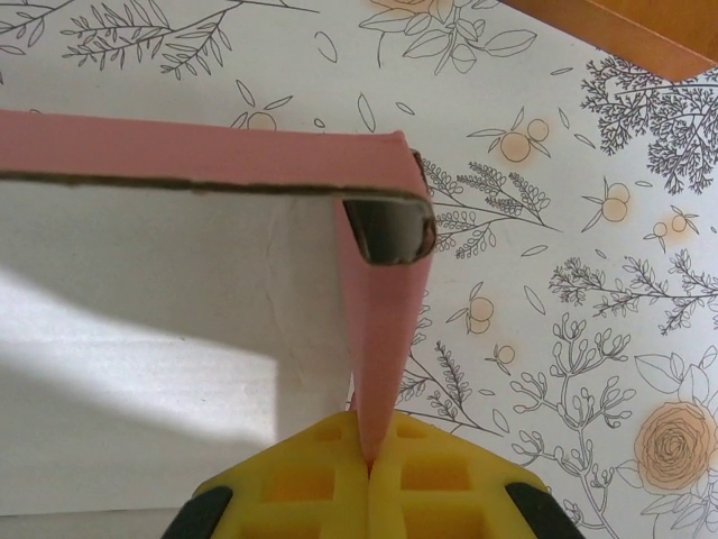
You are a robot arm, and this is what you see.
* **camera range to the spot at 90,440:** 0.136 m.
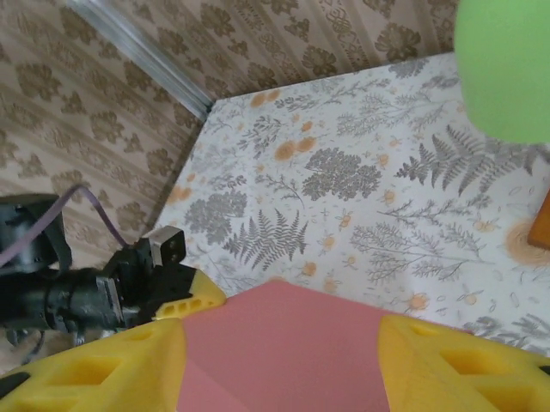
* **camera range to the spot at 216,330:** 0.271 m.
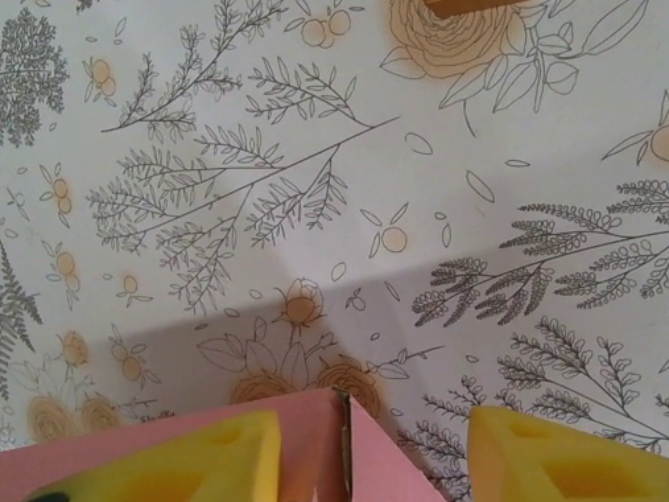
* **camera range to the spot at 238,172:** 0.205 m.
